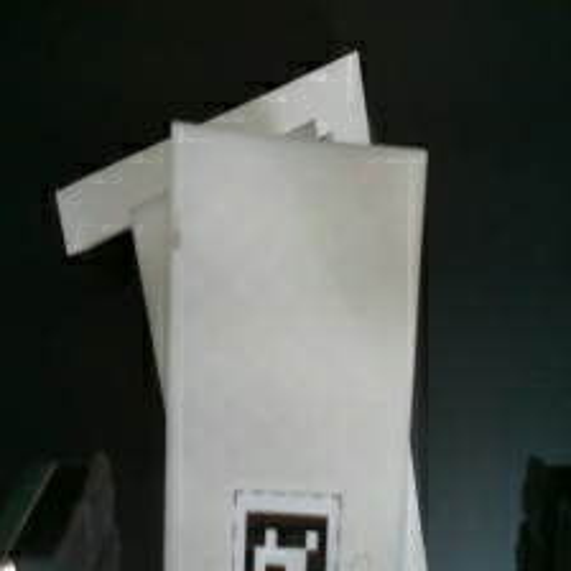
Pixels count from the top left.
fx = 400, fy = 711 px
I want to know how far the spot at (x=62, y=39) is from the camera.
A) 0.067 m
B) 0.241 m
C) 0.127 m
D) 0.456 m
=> B) 0.241 m
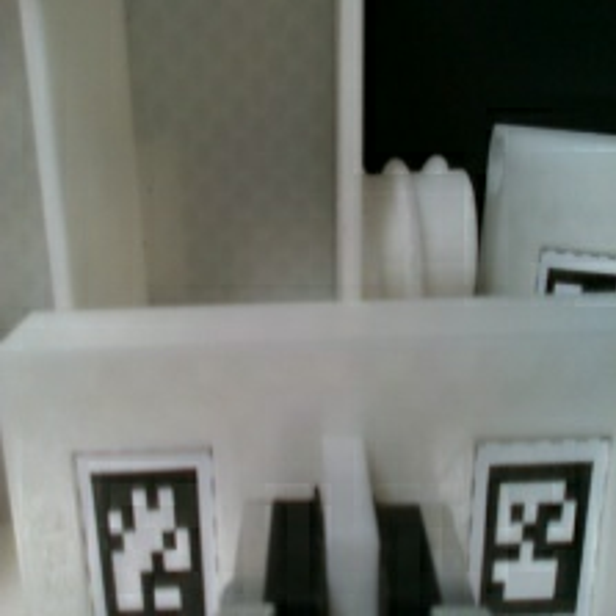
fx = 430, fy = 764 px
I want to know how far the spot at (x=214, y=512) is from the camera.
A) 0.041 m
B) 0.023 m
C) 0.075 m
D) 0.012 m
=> C) 0.075 m
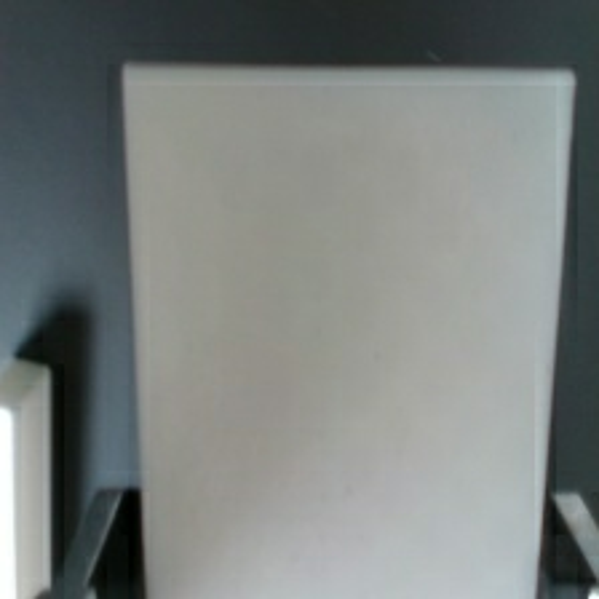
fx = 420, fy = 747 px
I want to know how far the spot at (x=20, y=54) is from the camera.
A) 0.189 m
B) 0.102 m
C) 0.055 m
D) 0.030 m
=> A) 0.189 m
